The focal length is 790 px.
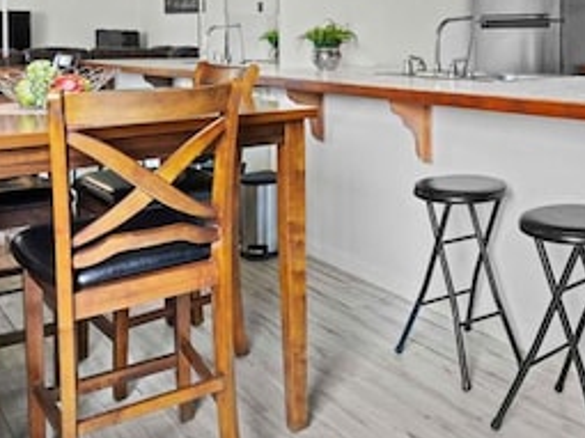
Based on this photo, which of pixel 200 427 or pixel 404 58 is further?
pixel 404 58

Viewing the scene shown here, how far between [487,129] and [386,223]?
2.52 feet

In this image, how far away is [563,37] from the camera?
4.43 m

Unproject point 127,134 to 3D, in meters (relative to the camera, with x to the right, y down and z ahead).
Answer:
(-0.36, -0.20, 1.89)

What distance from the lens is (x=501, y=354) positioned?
8.59 ft

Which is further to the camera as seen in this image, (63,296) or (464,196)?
(464,196)

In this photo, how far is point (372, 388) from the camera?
8.05 ft

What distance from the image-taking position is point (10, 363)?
9.24 feet

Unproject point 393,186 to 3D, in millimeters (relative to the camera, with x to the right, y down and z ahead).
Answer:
(421, -132, 3262)

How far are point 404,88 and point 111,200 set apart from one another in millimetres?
1004

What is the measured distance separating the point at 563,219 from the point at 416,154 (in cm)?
119

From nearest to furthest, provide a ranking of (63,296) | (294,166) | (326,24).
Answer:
(63,296) → (294,166) → (326,24)

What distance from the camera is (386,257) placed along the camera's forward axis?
335cm

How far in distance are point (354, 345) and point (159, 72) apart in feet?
6.90

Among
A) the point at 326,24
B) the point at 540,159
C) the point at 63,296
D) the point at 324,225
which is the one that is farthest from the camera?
the point at 326,24

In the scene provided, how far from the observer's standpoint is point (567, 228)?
6.07ft

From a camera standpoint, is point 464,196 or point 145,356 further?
point 145,356

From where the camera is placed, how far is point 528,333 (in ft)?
8.58

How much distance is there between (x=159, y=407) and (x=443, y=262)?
103cm

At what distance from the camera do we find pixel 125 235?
1781 millimetres

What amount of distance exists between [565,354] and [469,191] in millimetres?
636

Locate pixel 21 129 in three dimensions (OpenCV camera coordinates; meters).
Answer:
(-0.58, -0.21, 1.89)

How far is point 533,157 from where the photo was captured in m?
2.52
